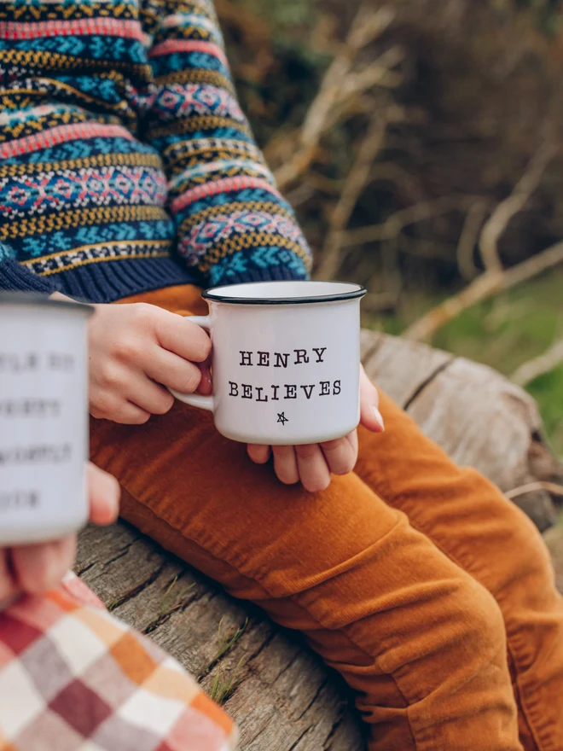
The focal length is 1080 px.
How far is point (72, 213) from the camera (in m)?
0.666
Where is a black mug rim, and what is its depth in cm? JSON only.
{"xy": [287, 299], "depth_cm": 53.0}
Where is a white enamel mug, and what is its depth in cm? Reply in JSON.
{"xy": [283, 360], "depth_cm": 54.2}
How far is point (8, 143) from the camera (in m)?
0.657
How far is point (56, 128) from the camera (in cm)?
67.7
